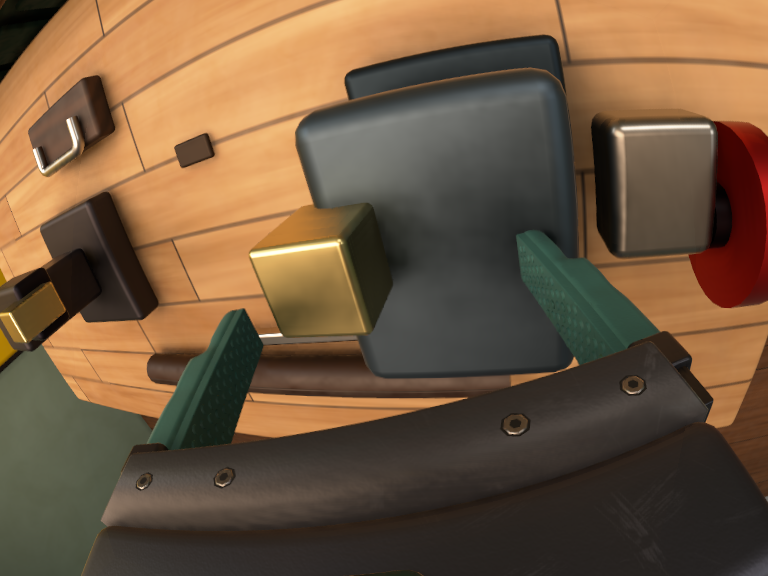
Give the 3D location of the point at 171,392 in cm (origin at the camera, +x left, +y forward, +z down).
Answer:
(33.8, 55.7, 16.6)

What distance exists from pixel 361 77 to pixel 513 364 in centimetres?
19.2

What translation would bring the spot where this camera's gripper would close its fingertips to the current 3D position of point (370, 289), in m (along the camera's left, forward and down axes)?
(0.004, -0.009, -0.001)

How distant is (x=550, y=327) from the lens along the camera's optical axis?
162 mm

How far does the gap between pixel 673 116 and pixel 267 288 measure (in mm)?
188

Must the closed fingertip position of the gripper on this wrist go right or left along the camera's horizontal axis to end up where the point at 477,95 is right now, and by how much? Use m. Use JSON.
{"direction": "right", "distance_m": 0.033}

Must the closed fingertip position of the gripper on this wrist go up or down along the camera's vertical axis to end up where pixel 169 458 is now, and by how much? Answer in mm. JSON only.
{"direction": "down", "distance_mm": 33}

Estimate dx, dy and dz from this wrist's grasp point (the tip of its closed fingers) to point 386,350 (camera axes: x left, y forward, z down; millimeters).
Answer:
(-2, 38, 28)

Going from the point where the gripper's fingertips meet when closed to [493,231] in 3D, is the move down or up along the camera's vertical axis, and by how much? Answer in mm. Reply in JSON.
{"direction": "up", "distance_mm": 24}

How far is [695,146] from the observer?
130 millimetres

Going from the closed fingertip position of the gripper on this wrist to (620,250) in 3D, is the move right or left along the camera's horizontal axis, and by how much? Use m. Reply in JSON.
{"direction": "right", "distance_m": 0.113}

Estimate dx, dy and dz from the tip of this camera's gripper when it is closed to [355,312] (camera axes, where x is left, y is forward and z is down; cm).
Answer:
(0.9, -1.4, 0.7)

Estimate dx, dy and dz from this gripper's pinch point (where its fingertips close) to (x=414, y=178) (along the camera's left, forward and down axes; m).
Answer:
(-0.012, -0.009, -0.043)

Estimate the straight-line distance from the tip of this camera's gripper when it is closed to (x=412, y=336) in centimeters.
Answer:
3.9

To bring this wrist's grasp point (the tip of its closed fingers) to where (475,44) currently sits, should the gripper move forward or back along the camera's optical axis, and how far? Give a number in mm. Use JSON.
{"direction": "forward", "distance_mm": 51}

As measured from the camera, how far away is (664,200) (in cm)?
14.7

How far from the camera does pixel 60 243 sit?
1.289ft

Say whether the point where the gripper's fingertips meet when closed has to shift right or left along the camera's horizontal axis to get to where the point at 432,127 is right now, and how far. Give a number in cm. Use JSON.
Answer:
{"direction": "right", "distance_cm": 1.8}

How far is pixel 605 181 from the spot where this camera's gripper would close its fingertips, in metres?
0.116

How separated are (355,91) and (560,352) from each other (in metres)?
0.195
